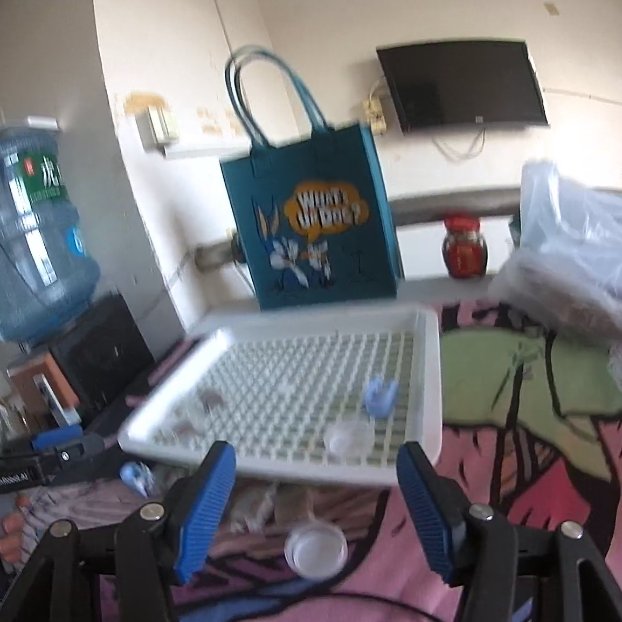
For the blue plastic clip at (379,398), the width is 28 mm.
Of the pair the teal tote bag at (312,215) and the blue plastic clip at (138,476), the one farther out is the teal tote bag.
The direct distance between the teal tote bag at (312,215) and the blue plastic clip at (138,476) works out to 452 mm.
